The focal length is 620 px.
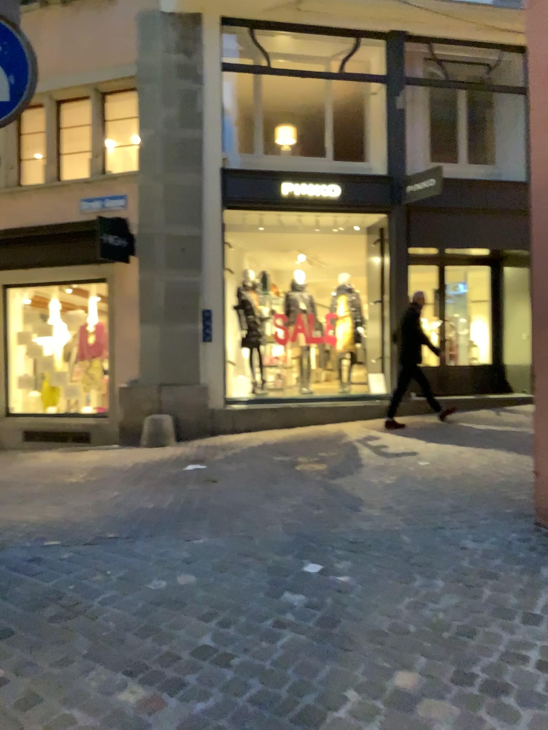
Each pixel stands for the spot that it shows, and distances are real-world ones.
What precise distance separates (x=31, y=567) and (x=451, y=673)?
2.15 meters

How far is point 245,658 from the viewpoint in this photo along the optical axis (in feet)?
7.13

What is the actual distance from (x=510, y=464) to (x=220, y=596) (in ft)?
8.74

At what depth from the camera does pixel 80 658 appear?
2264 mm

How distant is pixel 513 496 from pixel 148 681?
2.60 meters

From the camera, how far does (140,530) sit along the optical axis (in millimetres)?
3705

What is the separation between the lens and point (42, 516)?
13.6 feet

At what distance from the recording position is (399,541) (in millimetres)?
3281

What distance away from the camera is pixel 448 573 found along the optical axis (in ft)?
9.24

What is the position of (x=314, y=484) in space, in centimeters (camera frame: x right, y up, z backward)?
(31, -96, -462)

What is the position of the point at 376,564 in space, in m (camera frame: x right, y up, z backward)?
(0.50, -1.00, -2.96)

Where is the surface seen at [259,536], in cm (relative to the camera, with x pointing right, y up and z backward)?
(-7, -101, -346)

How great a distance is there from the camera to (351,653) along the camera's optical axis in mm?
2162

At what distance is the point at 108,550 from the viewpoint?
132 inches

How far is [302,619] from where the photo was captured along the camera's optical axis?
242 cm
